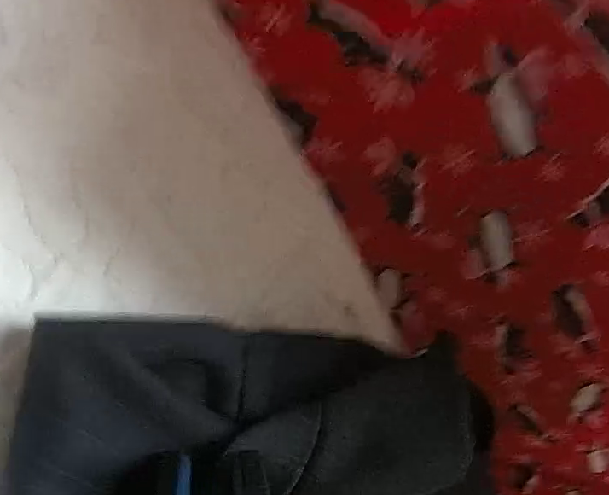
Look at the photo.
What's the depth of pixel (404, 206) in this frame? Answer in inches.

About 10.0 in from the camera.

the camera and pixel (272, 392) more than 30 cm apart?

No

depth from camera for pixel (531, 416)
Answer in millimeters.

It's 323 mm away.

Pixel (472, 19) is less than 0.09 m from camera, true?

No

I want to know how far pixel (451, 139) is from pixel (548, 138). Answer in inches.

Estimated: 1.7 in.

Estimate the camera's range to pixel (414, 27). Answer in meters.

0.193 m.

